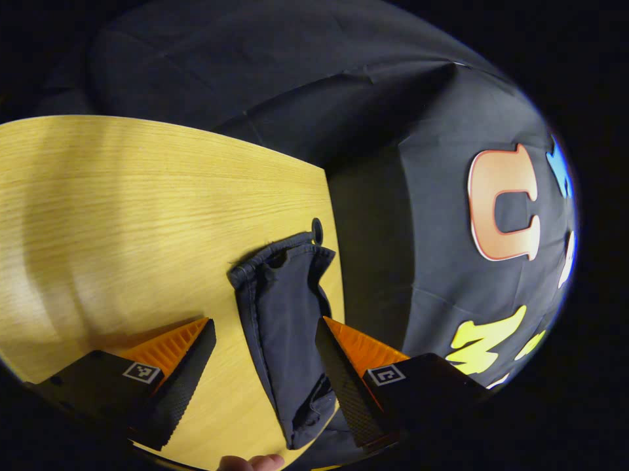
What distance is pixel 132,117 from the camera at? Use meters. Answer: 0.322 m.
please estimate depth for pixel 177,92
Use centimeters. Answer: 33.0 cm.
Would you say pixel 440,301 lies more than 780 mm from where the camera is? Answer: No.
